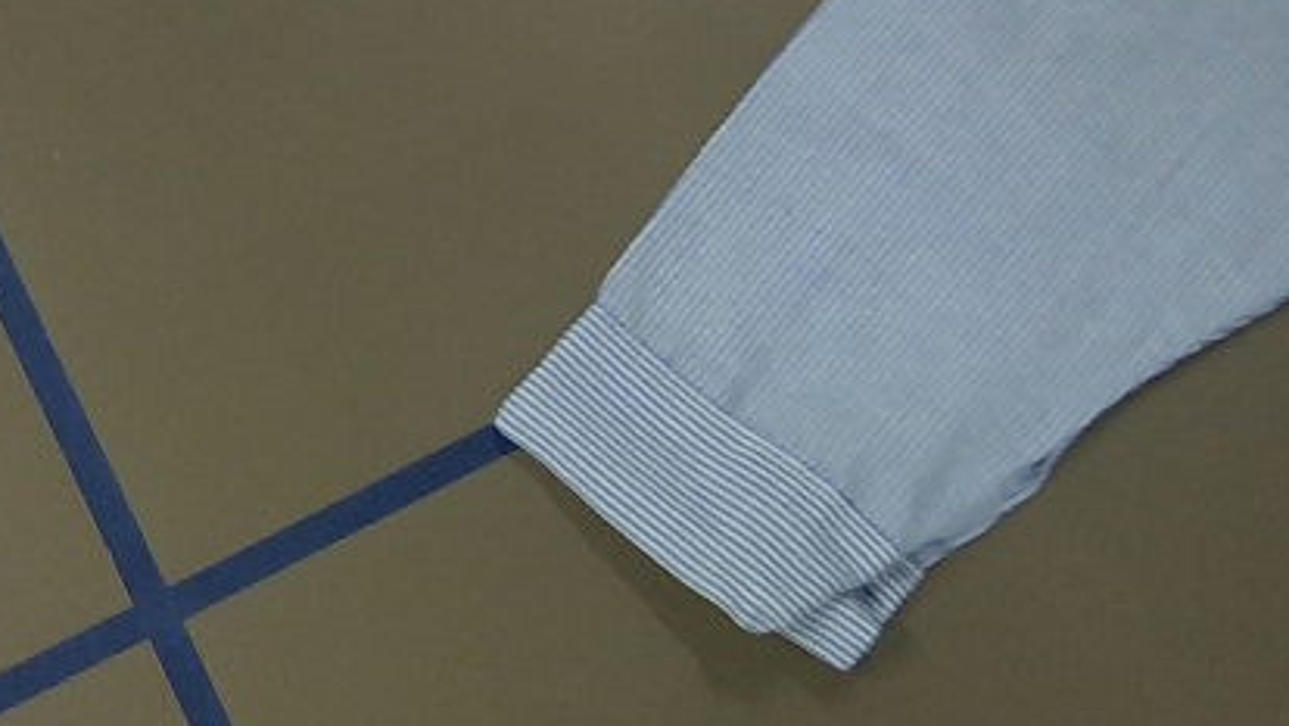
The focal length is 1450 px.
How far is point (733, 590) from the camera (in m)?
0.372
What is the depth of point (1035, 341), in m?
0.393
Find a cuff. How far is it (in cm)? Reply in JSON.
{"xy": [739, 518], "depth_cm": 37.8}
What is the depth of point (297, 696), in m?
0.382
